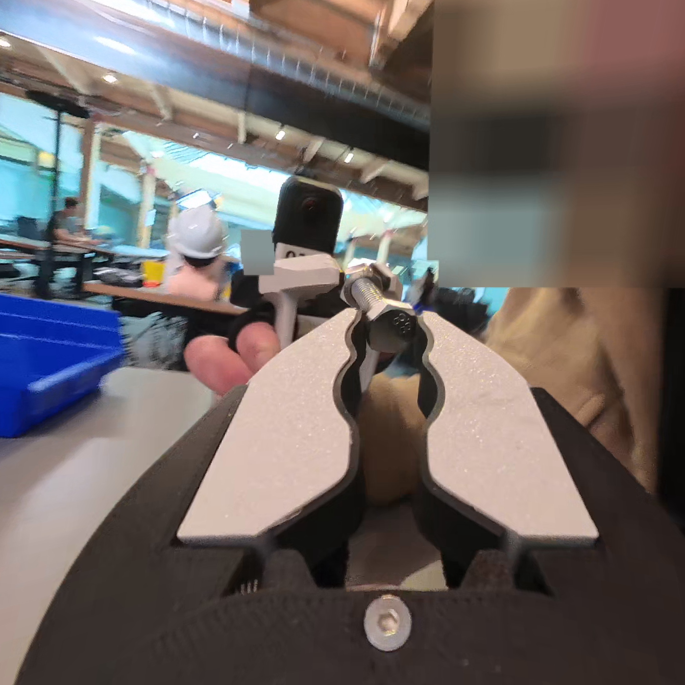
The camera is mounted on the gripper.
| distance from camera to the spot at (225, 72) | 3.874 m |
| straight-line distance the spot at (220, 556) to the bolt near (392, 326) | 0.083 m |
| estimated depth of the bolt near (392, 326) | 0.127 m |
